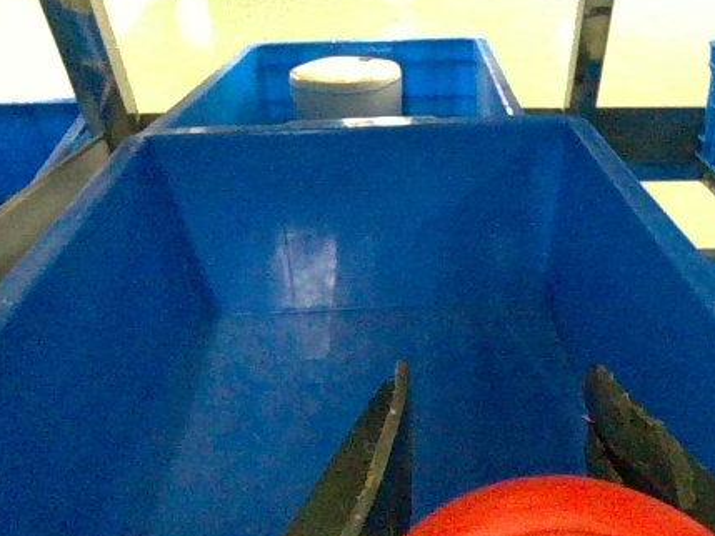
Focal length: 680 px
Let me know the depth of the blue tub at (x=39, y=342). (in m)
~0.358 m.
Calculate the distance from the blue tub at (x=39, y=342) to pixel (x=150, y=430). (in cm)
~14.3 cm.
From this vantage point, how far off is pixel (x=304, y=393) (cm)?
~52.1 cm.
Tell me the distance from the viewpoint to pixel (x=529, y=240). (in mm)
~557 mm.
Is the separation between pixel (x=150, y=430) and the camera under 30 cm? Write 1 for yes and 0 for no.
0
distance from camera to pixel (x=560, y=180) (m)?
~0.527 m.
